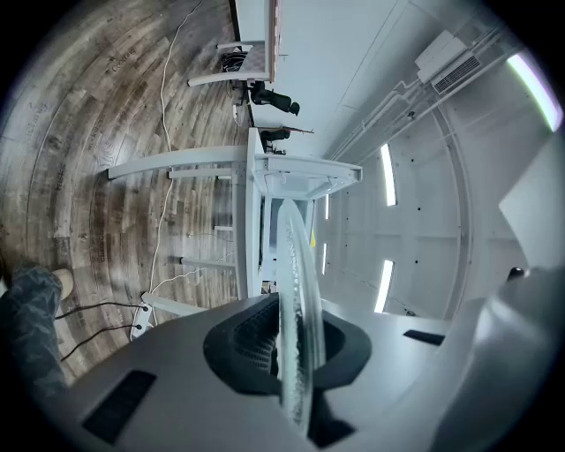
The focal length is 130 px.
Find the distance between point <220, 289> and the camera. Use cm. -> Roughly 167.6 centimeters.
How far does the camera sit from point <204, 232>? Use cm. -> Its depth is about 131.8 centimeters.
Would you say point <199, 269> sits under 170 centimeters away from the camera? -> yes
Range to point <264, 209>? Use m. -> Somewhere near 0.600 meters.
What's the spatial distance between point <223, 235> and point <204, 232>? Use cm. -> Around 51.2 centimeters.
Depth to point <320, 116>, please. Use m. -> Roughly 2.871 meters from the viewpoint.
